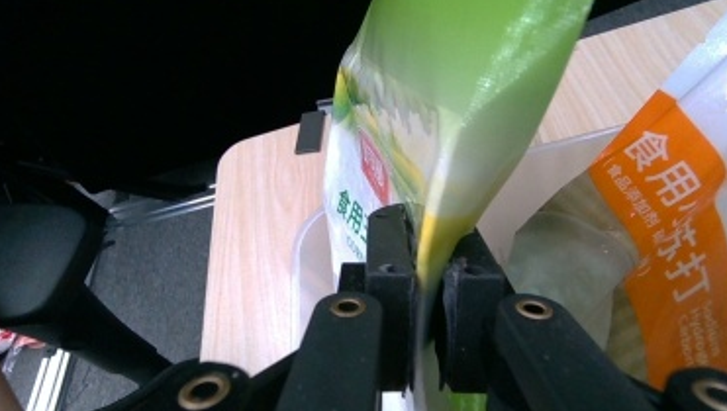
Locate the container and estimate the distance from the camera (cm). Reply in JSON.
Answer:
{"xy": [547, 169], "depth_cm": 18.9}

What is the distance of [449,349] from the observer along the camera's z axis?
0.077m

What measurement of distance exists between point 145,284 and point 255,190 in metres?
0.966

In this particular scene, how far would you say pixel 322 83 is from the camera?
2.931 feet

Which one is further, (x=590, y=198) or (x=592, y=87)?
(x=592, y=87)

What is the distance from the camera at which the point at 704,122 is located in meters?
0.135

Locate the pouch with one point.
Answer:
[449,98]

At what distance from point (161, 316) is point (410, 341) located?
115.1cm

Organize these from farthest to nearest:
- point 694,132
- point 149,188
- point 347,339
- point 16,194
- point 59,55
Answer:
point 149,188 > point 16,194 > point 59,55 > point 694,132 > point 347,339

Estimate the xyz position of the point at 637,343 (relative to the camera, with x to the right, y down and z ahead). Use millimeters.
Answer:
(84, 42, 127)

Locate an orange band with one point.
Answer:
(678, 237)

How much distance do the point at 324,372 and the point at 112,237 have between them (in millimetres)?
1417

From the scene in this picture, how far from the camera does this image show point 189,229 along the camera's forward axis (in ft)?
3.921

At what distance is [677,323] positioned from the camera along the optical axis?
114mm

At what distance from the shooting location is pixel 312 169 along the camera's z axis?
0.337m

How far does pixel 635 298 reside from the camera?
133mm

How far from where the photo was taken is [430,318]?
0.273ft

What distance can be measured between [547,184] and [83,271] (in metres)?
0.302

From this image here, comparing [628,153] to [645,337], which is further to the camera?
[628,153]

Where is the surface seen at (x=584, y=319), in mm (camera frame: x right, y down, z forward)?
(81, 42, 152)
